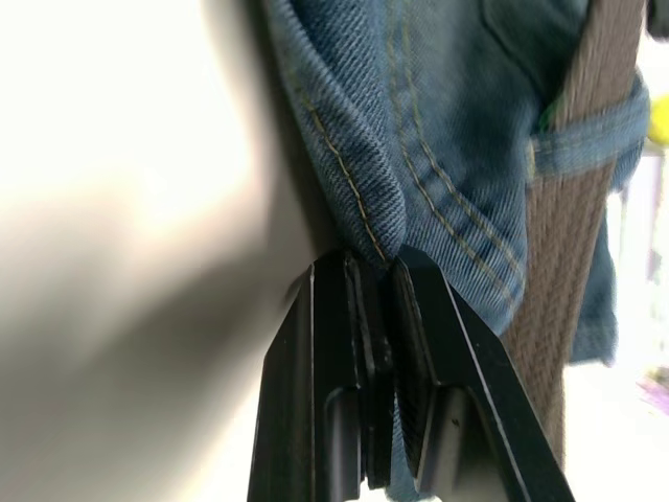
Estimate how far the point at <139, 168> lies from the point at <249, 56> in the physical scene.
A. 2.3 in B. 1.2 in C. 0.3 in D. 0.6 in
B. 1.2 in
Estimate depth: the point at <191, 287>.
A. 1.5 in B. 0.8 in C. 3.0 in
C. 3.0 in
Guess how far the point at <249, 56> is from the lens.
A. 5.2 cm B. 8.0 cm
B. 8.0 cm
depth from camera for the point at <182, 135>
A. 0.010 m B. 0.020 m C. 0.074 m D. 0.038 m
C. 0.074 m
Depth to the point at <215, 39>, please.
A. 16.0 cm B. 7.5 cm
B. 7.5 cm
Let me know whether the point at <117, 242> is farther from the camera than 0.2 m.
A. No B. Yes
A. No
